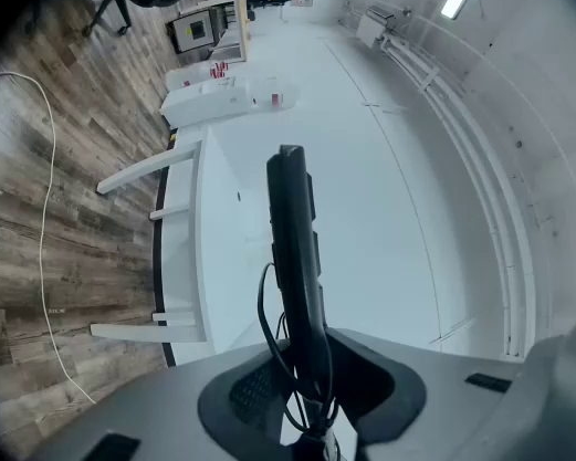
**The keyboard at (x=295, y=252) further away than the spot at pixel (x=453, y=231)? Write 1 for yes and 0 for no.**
0

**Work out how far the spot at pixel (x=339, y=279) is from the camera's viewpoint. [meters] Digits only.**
1.09

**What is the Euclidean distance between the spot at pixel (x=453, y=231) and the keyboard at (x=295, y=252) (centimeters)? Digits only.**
199

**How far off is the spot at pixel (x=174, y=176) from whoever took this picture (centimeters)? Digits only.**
133

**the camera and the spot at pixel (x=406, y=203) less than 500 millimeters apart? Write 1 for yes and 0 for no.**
0

